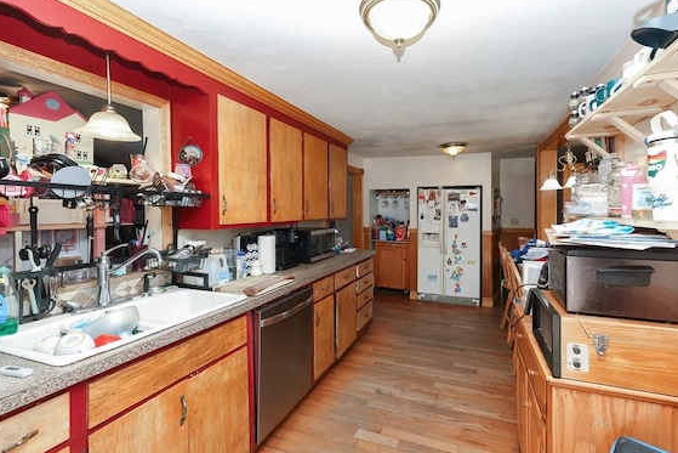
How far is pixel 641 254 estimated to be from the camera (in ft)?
3.31

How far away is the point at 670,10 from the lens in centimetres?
86

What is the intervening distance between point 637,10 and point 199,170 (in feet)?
7.62

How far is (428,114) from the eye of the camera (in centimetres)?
286

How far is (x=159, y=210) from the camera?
6.83 ft

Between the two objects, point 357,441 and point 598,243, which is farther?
point 357,441

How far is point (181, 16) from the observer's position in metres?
1.47

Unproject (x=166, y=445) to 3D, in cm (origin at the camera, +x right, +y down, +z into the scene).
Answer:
(-70, 89, 136)

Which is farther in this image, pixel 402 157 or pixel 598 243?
pixel 402 157

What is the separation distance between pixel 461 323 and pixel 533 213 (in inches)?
107

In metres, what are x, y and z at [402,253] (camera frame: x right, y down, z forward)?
(1.04, 0.44, 5.32)

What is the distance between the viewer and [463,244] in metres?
4.75

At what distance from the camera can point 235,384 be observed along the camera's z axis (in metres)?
1.73

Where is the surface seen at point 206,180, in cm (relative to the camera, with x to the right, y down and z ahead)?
(-81, -28, 205)

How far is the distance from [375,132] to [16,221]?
294cm

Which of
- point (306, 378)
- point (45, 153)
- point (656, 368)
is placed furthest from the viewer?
point (306, 378)

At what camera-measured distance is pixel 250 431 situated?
1828 millimetres

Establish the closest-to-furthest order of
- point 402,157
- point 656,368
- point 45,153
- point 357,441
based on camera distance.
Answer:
point 656,368
point 45,153
point 357,441
point 402,157

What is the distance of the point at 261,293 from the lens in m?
1.97

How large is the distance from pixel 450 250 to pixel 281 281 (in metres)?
3.32

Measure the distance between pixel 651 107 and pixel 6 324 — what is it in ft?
8.53

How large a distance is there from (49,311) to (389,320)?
11.1 feet
